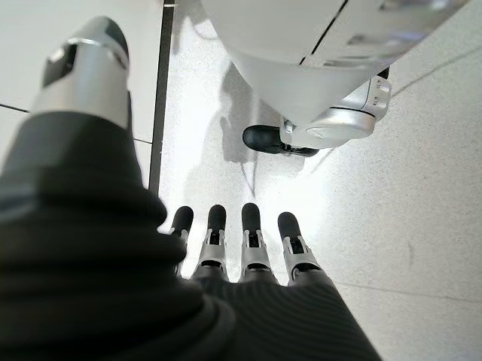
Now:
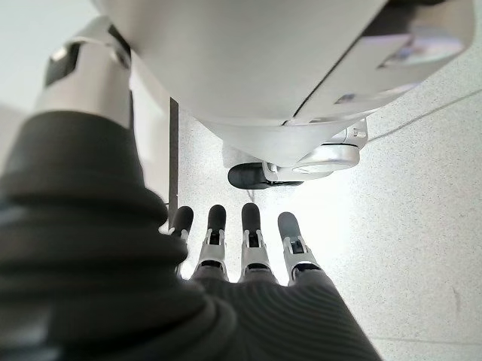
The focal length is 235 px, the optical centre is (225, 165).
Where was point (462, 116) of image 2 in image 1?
[439, 84]
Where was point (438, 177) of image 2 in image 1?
[408, 140]
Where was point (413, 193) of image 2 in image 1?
[382, 154]
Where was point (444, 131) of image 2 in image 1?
[421, 97]
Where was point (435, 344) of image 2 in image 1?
[386, 292]
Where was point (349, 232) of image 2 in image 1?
[319, 185]
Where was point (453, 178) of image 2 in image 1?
[422, 142]
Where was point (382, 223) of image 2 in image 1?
[350, 180]
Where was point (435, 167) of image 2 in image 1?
[407, 130]
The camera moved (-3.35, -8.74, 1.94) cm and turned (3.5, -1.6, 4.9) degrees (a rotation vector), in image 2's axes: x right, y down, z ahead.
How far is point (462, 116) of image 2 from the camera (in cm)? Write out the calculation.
Same point in image 1: (439, 84)
Lens distortion: too large to triangulate
Depth by eye ≈ 54.7 cm
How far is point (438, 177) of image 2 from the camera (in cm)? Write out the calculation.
Same point in image 1: (408, 140)
Lens distortion: too large to triangulate
Depth by eye ≈ 53.9 cm
